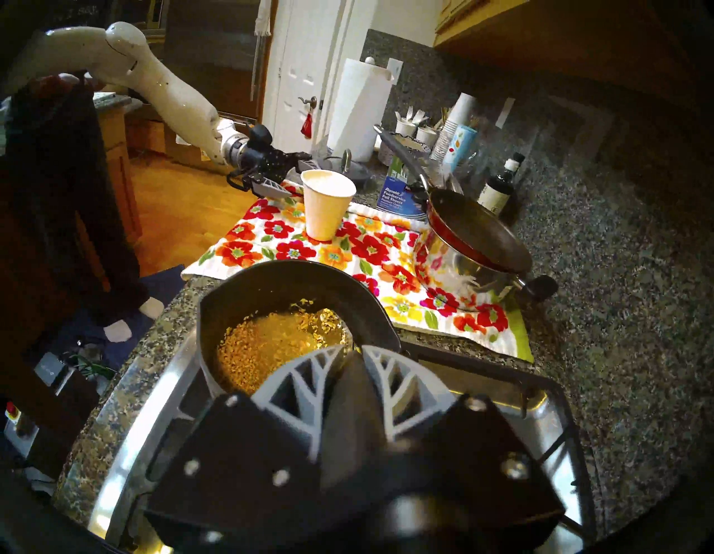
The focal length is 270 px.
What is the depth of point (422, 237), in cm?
47.7
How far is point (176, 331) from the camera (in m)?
0.304
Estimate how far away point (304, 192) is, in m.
0.455
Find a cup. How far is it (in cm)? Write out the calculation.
Location: (323, 214)
Edge pixels: (327, 170), (333, 237)
Apparent size = sqrt((333 - 327)^2 + (237 - 170)^2) = 67 px
Real size ≈ 12.0 cm
Depth = focal length * real size / apparent size = 270 * 12.0 / 67 = 48.4 cm
